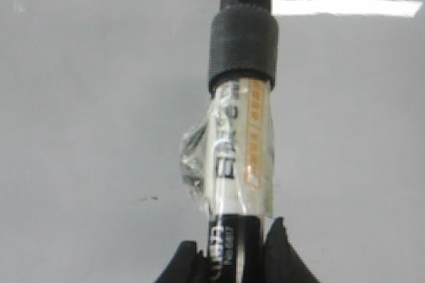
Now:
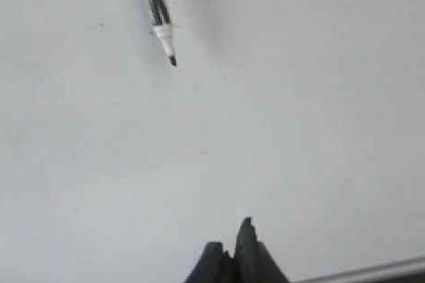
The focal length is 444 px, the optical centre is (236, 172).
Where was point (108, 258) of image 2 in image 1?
out of view
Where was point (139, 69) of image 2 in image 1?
hidden
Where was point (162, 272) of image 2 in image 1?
out of view
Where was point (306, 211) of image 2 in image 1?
out of view
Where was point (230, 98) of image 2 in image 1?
out of view
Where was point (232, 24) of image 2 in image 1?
[352, 225]
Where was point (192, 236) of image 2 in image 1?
out of view
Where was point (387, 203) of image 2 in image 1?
out of view
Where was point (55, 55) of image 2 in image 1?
[67, 228]
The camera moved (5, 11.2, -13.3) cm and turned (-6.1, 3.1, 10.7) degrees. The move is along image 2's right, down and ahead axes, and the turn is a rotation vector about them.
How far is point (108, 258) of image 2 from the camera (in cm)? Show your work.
In image 1: out of view, so can't triangulate
Depth by eye ≈ 42.5 cm
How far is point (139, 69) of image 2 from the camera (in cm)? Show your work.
In image 1: hidden, so can't triangulate
Depth by eye ≈ 36.4 cm
